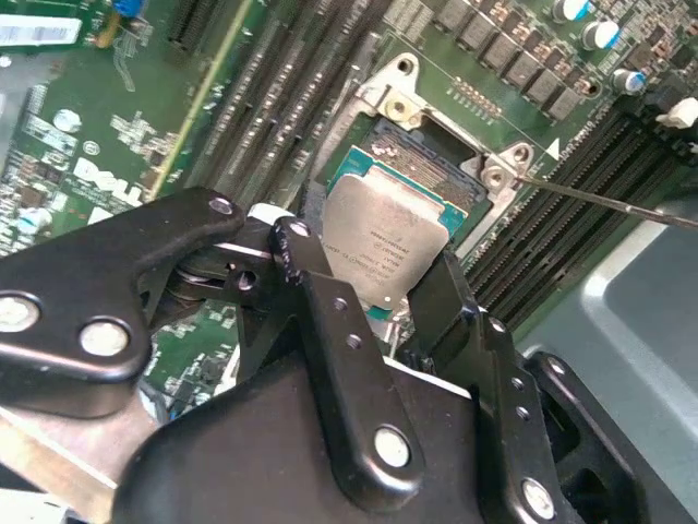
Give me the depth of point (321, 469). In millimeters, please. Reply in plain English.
Approximately 60 mm.
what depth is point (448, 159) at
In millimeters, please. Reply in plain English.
I'd say 168 mm.
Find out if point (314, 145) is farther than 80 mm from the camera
Yes.
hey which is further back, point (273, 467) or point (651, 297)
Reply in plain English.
Farther: point (651, 297)
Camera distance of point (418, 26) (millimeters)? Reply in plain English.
Point (418, 26) sits about 147 mm away.
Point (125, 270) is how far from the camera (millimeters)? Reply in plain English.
Approximately 71 mm.
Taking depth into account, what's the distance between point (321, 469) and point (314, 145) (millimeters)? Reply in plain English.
About 127 mm apart.
